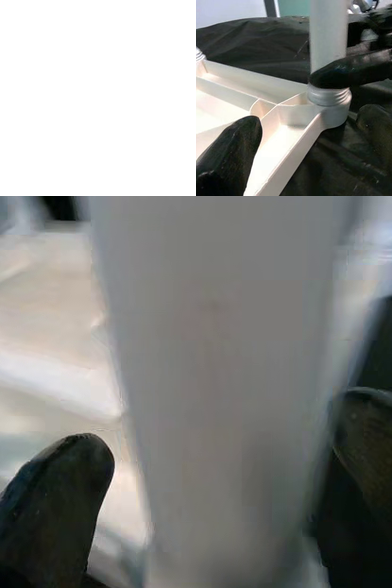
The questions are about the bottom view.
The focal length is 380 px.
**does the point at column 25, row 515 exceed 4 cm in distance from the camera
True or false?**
true

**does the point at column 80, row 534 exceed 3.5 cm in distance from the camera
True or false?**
true

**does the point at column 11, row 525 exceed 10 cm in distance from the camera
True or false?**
false

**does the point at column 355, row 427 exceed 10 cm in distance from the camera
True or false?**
false

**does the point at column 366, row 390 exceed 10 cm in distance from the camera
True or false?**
false

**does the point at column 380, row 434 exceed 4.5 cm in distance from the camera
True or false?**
true

